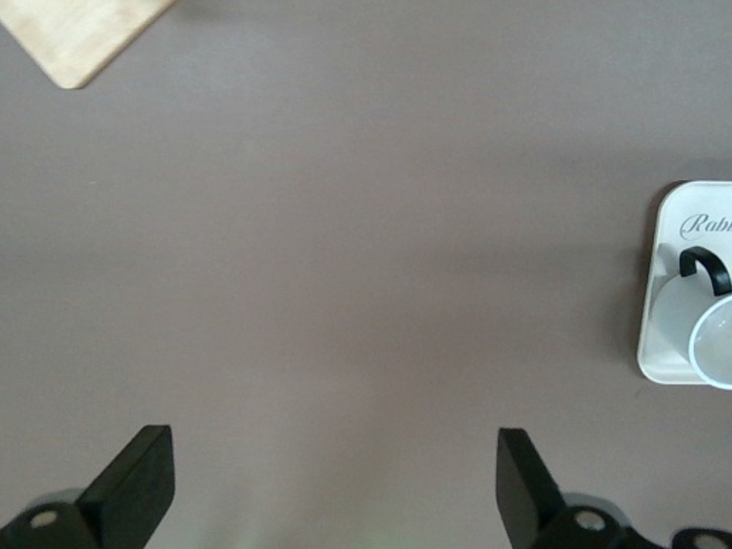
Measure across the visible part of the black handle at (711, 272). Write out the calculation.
True size ≈ 5.6 cm
Opposite edges: (680, 254), (731, 284)
Size in pixels = √((731 - 680)² + (284 - 254)²) = 59 px
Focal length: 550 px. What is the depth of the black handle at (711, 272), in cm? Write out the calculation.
Depth = focal length · true size / size in pixels = 550 · 5.6 / 59 = 52.2 cm
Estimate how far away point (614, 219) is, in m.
0.557
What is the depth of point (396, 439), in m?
0.625
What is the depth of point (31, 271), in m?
0.579
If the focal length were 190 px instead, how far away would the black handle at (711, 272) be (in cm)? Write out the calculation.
Depth = focal length · true size / size in pixels = 190 · 5.6 / 59 = 18.0 cm
